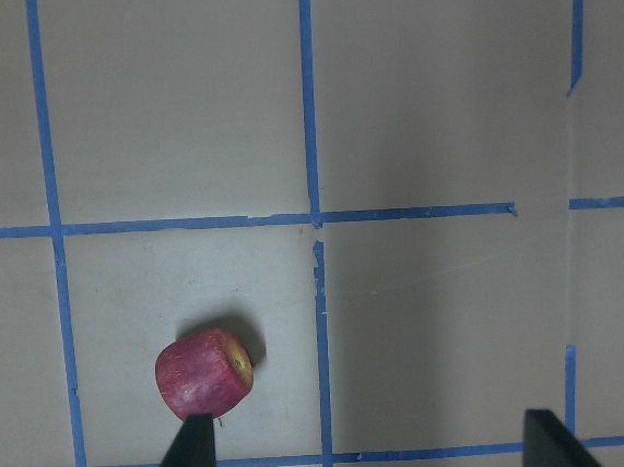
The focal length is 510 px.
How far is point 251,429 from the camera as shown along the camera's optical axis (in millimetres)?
494

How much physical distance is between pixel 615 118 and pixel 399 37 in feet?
0.692

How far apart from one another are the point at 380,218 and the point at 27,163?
32.4 cm

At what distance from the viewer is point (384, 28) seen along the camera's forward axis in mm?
447

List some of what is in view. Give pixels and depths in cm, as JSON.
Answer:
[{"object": "red apple", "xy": [204, 373], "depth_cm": 43.9}]

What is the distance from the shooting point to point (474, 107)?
453 mm

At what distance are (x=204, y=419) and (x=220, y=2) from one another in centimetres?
40.0

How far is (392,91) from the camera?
453 millimetres

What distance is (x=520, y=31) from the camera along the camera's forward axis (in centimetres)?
44.5

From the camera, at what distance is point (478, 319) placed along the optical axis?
0.476 meters

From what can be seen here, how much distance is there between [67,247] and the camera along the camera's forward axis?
47.3 centimetres

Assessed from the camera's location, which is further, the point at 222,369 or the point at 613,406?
the point at 613,406

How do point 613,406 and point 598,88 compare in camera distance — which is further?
point 613,406

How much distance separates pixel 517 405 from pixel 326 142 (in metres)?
0.315

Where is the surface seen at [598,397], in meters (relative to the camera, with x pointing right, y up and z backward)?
(0.281, -0.161, -0.484)

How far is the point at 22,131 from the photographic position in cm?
46.1

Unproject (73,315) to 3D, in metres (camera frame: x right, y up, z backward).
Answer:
(-0.224, -0.078, -0.481)
